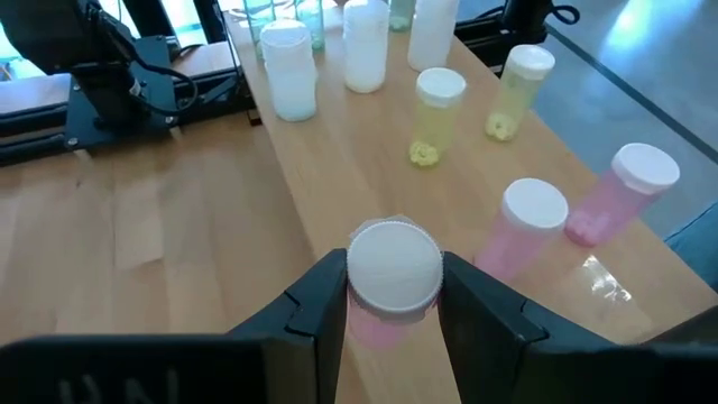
To get the pink bottle seen at x=644, y=173 to the pale yellow bottle seen at x=530, y=63, which way does it have to go in the frame: down or up?
Up.

Hey, can you tell me if the pink bottle seen at x=644, y=173 is wider than 4 cm? Answer yes or no.
No.

Which way, right or left, should the pale yellow bottle seen at x=530, y=63 be shifted to be centred horizontally in the image?
Left.

